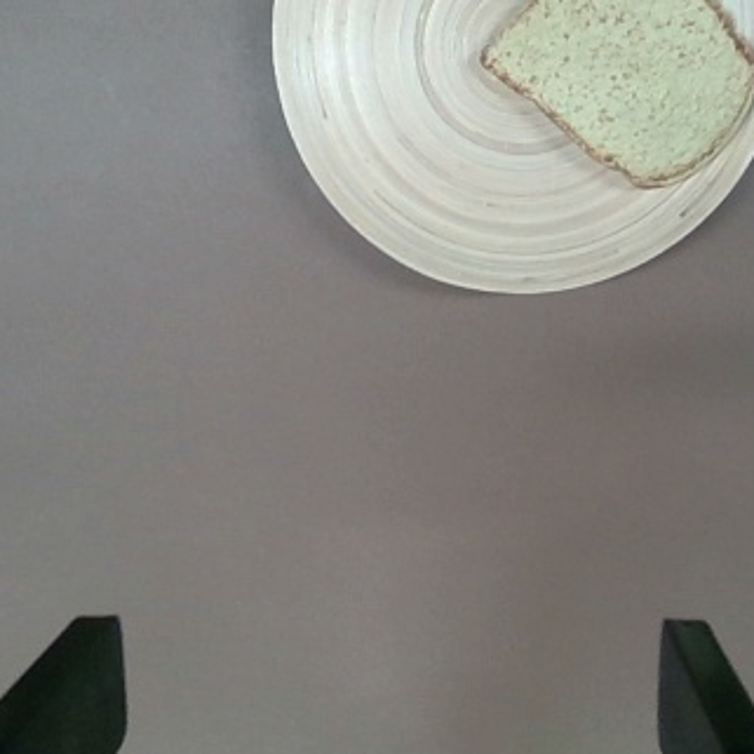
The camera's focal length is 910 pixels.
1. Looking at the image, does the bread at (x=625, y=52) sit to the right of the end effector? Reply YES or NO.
YES.
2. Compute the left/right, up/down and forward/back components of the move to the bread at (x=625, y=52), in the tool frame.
0.114 meters right, 0.192 meters up, 0.390 meters forward.
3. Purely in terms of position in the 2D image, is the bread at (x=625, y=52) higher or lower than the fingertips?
Higher.
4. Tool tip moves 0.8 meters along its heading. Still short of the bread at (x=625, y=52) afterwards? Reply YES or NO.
NO.
